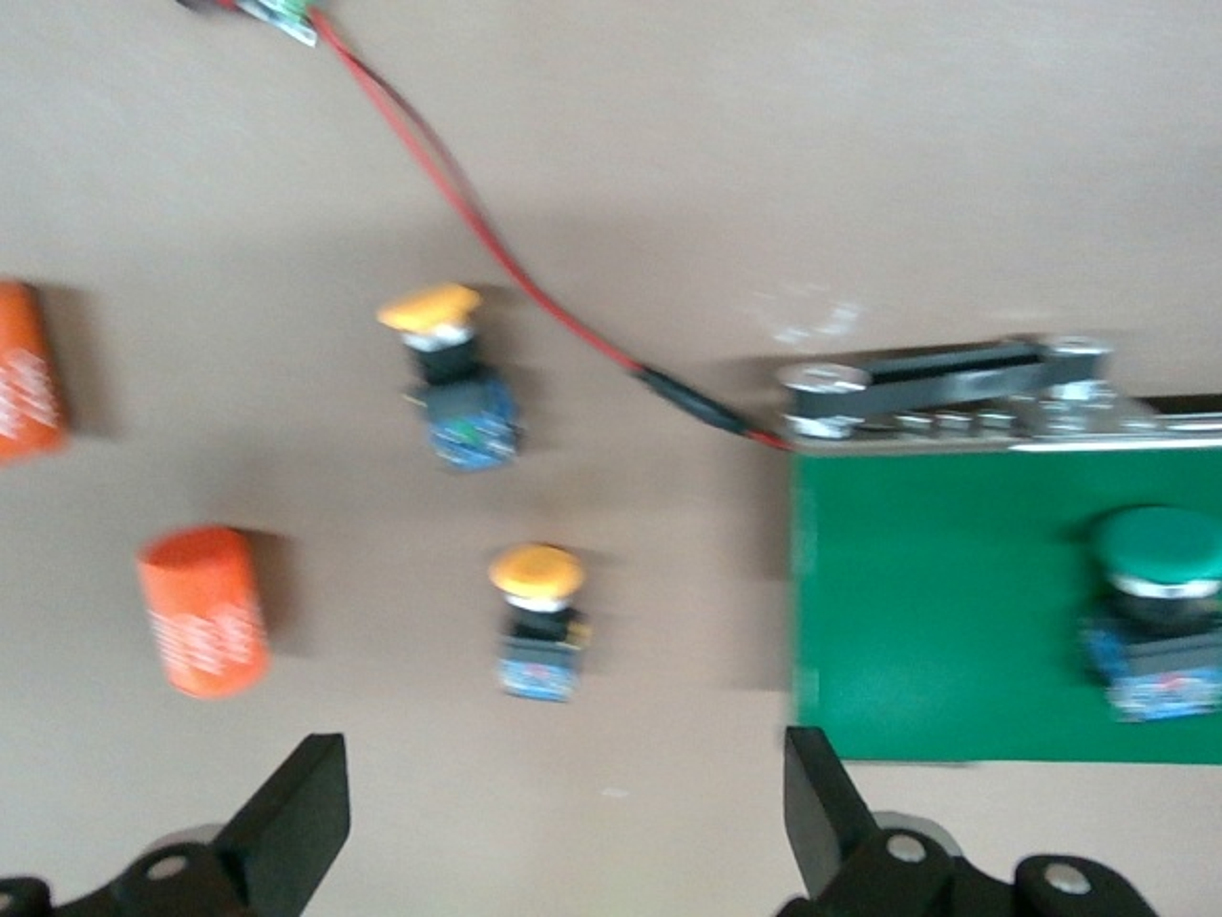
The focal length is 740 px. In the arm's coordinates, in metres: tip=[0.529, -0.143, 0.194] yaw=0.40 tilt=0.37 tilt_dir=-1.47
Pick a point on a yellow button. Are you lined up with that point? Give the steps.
Yellow button: at (531, 572)
Where the gripper would land: (643, 412)
Error right in the image ≈ -0.053 m
Error up in the image ≈ -0.075 m
Image right, in the arm's axes = (cos(yaw), sin(yaw)) = (cos(0.40), sin(0.40)) = (0.921, 0.389)
Image up, in the arm's axes = (-sin(yaw), cos(yaw)) = (-0.389, 0.921)
Move = error right · image right + error up · image up = -0.053 · (0.921, 0.389) + (-0.075) · (-0.389, 0.921) = (-0.020, -0.090) m
Goal = tip + move = (0.529, -0.143) + (-0.020, -0.090) = (0.509, -0.233) m
Distance to move = √((-0.020)² + (-0.090)²) = 0.092 m
Lined up (within 0.02 m)? 0.092 ≥ 0.02, so no
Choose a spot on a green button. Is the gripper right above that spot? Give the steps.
Green button: at (1169, 545)
Where the gripper would land: (643, 412)
Error right in the image ≈ 0.199 m
Error up in the image ≈ -0.018 m
Image right, in the arm's axes = (cos(yaw), sin(yaw)) = (cos(0.40), sin(0.40)) = (0.921, 0.389)
Image up, in the arm's axes = (-sin(yaw), cos(yaw)) = (-0.389, 0.921)
Move = error right · image right + error up · image up = 0.199 · (0.921, 0.389) + (-0.018) · (-0.389, 0.921) = (0.190, 0.061) m
Goal = tip + move = (0.529, -0.143) + (0.190, 0.061) = (0.719, -0.082) m
Distance to move = √(0.190² + 0.061²) = 0.200 m
Lined up (within 0.02 m)? 0.200 ≥ 0.02, so no
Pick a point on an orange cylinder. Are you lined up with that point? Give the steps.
Orange cylinder: at (197, 574)
Where the gripper would land: (643, 412)
Error right in the image ≈ -0.221 m
Error up in the image ≈ -0.077 m
Image right, in the arm's axes = (cos(yaw), sin(yaw)) = (cos(0.40), sin(0.40)) = (0.921, 0.389)
Image up, in the arm's axes = (-sin(yaw), cos(yaw)) = (-0.389, 0.921)
Move = error right · image right + error up · image up = -0.221 · (0.921, 0.389) + (-0.077) · (-0.389, 0.921) = (-0.174, -0.157) m
Goal = tip + move = (0.529, -0.143) + (-0.174, -0.157) = (0.355, -0.300) m
Distance to move = √((-0.174)² + (-0.157)²) = 0.234 m
Lined up (within 0.02 m)? 0.234 ≥ 0.02, so no
